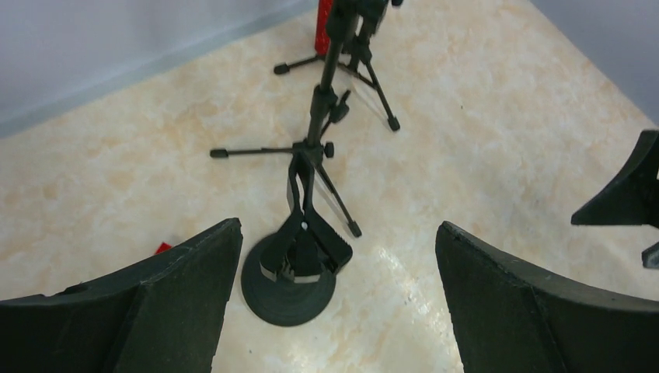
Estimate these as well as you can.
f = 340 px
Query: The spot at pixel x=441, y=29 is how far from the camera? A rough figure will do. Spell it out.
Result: fifty-eight centimetres
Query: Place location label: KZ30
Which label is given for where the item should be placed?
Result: KZ30
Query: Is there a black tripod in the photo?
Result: Yes, there is.
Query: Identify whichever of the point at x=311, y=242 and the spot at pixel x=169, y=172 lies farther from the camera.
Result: the spot at pixel x=169, y=172
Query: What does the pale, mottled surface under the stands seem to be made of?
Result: It looks like smooth stone or a stone-patterned tile.
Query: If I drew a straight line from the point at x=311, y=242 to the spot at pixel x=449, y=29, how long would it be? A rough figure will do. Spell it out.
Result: fifty-four centimetres
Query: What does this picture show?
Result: It shows a view from above of black gripper fingers over a pale, mottled surface, with a black stand on a round base and small black tripods nearby.
